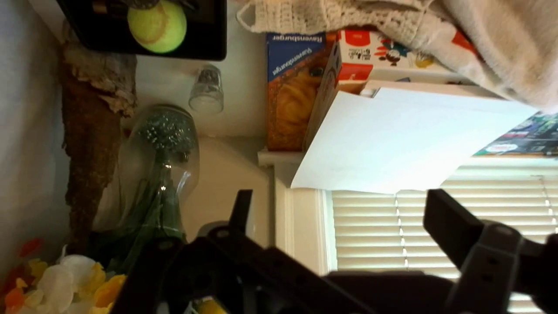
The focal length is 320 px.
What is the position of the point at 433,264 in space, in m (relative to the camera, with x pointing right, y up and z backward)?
(0.272, -0.189, -0.572)

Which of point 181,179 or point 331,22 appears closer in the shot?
point 331,22

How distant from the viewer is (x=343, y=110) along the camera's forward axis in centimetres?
39.4

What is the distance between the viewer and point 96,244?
1.362 ft

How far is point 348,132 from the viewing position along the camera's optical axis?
439 millimetres

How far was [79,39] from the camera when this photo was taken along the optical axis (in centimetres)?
36.6

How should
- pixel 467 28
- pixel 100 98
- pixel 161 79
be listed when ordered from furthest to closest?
pixel 161 79, pixel 100 98, pixel 467 28

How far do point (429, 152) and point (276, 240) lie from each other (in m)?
0.289

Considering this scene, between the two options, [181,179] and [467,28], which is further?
[181,179]

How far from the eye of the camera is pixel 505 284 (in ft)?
0.271

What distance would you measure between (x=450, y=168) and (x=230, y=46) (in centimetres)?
40.9

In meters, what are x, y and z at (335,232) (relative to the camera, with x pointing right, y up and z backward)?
(0.101, -0.137, -0.594)

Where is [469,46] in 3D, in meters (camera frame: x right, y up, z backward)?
(0.198, 0.118, -0.337)

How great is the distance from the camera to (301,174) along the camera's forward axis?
557 millimetres

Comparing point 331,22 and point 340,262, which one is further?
point 340,262

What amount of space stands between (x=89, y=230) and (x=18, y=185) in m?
0.090

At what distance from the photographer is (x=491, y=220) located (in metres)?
0.620

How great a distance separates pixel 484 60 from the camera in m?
0.344

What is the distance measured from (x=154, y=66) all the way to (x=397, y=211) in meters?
0.497

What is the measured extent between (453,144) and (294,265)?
0.454m

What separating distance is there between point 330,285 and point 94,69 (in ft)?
1.332

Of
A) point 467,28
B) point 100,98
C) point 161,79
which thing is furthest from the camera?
point 161,79

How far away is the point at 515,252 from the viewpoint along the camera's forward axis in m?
0.100
